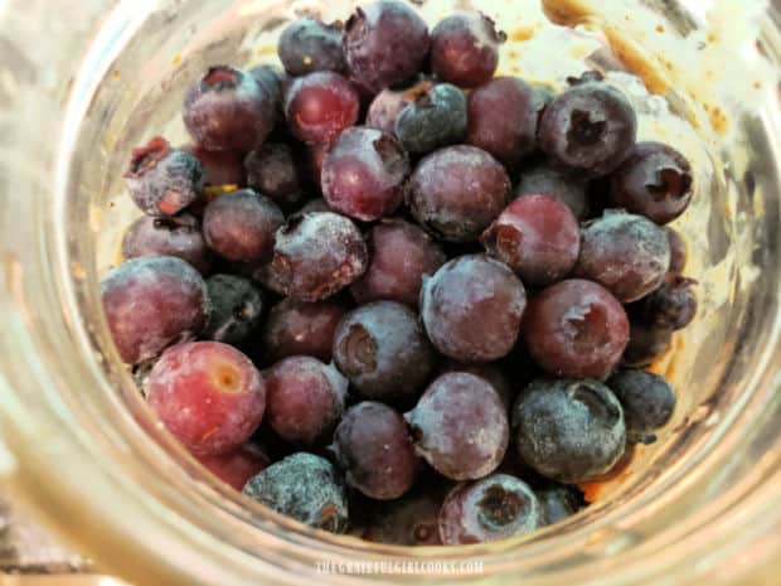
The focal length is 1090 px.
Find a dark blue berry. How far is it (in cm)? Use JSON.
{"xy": [302, 492], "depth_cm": 13.1}
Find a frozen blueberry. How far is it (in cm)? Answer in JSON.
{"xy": [207, 396], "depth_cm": 13.3}
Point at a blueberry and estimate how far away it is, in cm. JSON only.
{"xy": [568, 429], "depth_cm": 13.1}
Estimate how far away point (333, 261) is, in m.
0.140
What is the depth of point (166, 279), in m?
0.140
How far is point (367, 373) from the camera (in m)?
0.138
